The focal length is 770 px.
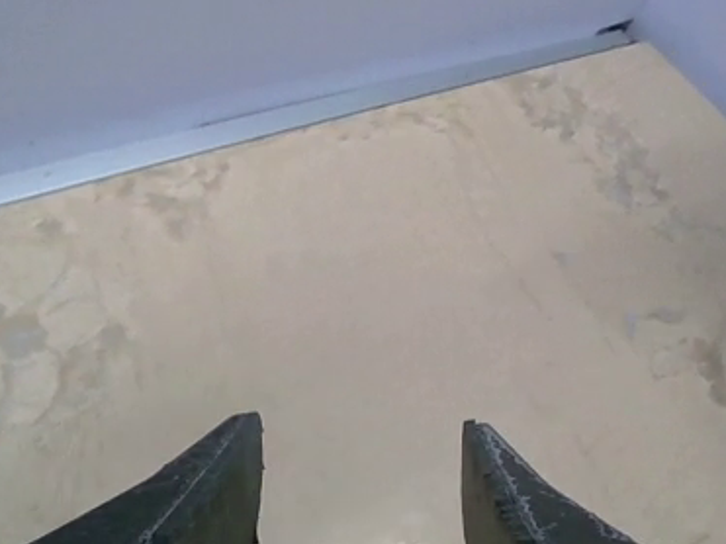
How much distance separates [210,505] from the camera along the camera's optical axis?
0.104 metres

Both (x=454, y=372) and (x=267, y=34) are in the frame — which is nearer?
(x=454, y=372)

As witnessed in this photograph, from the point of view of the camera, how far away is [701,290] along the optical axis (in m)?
0.602

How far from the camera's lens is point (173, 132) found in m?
0.535

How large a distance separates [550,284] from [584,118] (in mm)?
212

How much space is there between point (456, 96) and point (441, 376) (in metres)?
0.277

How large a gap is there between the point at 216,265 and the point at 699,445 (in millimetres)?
344

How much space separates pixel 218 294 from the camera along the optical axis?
0.460 meters

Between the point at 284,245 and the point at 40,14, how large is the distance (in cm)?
18.8

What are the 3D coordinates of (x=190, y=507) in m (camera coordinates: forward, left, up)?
(0.097, 0.022, -0.030)

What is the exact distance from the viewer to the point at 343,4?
0.554 m

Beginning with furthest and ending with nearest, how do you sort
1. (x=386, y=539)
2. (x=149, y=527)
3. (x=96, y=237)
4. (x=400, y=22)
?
(x=400, y=22) > (x=96, y=237) > (x=386, y=539) > (x=149, y=527)

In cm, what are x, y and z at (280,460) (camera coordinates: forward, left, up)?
(41.0, 4.4, -10.2)

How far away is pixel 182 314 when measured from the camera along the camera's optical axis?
0.445 metres

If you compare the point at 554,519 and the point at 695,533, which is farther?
the point at 695,533

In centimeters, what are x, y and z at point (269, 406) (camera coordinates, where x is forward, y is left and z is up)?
(42.7, 5.2, -7.5)

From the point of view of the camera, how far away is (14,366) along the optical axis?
1.301ft

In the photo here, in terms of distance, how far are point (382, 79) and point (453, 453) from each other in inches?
12.94

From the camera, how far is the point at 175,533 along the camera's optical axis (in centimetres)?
9.0

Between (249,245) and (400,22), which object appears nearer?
(249,245)

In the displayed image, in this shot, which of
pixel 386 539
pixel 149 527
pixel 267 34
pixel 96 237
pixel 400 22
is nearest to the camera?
pixel 149 527

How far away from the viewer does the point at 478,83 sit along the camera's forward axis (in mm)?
671

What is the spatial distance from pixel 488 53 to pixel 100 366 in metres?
0.463
